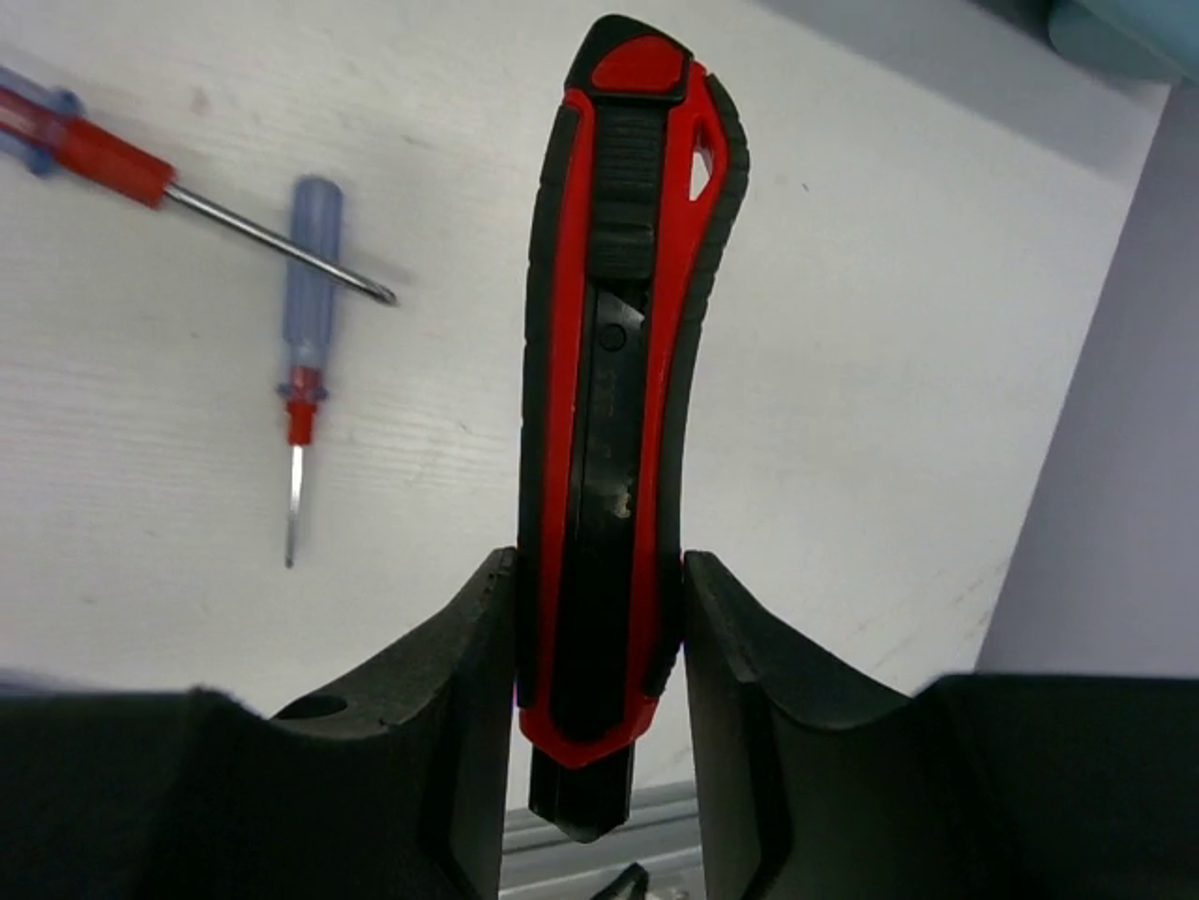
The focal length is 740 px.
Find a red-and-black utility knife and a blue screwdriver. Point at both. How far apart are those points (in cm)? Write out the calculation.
Red-and-black utility knife: at (630, 233), depth ≈ 12.1 cm
Blue screwdriver: at (313, 197), depth ≈ 22.7 cm
Gap in the image plane ≈ 10.4 cm
Depth gap = 22.7 - 12.1 = 10.6 cm
Straight-line distance = √(gap in the image plane² + depth gap²) = √(10.4² + 10.6²) = 14.8 cm
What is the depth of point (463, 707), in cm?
8.5
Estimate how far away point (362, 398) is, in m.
0.254
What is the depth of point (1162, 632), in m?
0.423
